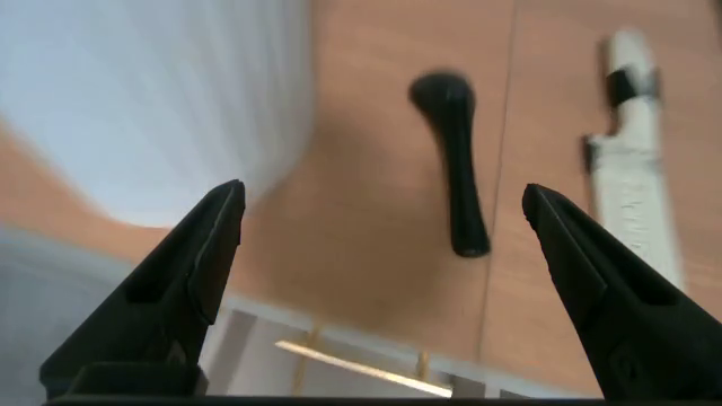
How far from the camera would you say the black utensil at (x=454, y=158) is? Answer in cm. approx. 22.3 centimetres
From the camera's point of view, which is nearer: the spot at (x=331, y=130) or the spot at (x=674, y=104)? the spot at (x=331, y=130)
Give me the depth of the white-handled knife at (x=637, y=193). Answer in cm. approx. 22.6 centimetres
